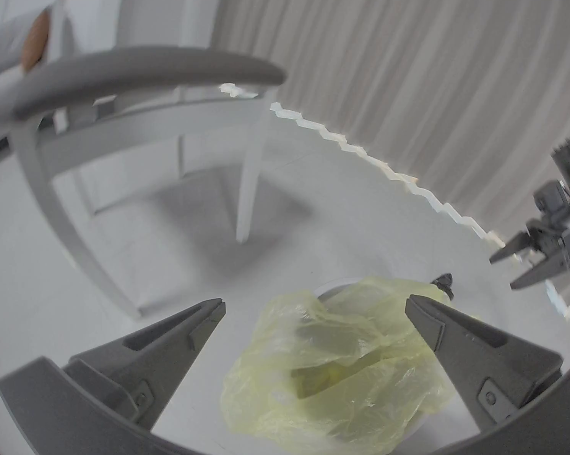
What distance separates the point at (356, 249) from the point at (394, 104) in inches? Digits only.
37.5
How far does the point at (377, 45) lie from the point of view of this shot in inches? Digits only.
33.1
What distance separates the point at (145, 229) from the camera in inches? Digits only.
20.3
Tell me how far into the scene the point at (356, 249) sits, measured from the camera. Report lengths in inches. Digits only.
25.8
